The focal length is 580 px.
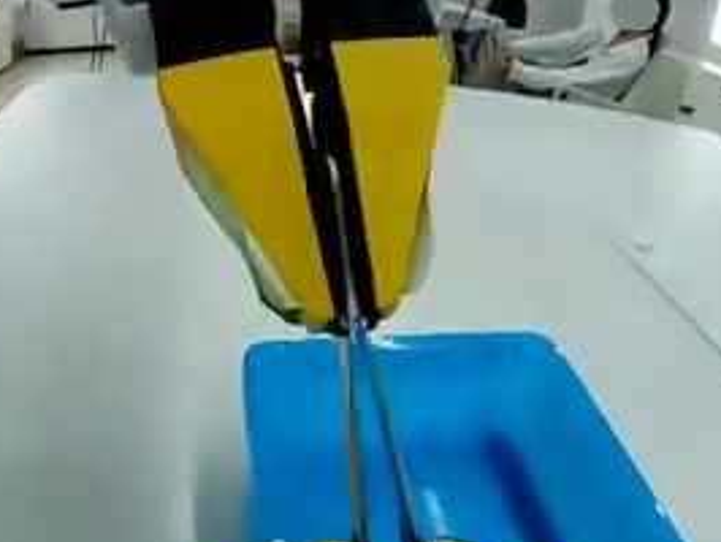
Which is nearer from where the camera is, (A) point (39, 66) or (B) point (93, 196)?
(B) point (93, 196)

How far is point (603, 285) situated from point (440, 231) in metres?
0.122

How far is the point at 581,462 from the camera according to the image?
189 mm

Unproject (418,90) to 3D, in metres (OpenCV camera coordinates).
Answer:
(0.010, -0.031, 0.094)

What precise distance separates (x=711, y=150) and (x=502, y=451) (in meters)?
0.842

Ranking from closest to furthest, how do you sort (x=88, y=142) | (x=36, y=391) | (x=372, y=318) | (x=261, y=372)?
(x=372, y=318)
(x=261, y=372)
(x=36, y=391)
(x=88, y=142)

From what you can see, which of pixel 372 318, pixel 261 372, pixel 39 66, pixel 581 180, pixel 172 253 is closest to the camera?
pixel 372 318

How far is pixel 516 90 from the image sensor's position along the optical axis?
207.4 cm

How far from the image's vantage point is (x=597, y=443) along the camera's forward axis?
183 millimetres

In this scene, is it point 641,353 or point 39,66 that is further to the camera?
point 39,66

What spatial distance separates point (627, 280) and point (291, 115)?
0.361 m

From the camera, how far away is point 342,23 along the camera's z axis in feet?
0.319

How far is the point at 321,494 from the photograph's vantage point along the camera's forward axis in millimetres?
205

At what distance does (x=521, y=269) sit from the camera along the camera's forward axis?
14.80 inches

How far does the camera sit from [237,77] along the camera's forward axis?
0.089 meters

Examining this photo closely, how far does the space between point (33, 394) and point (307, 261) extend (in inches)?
8.18

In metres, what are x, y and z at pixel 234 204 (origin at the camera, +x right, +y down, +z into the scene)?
(-0.019, -0.010, 0.085)

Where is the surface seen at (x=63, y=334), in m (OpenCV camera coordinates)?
(-0.152, 0.031, 0.264)

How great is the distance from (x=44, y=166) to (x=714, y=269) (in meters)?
0.576

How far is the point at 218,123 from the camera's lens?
8.7 cm

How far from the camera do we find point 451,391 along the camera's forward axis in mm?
227

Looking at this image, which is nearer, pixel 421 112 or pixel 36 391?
pixel 421 112
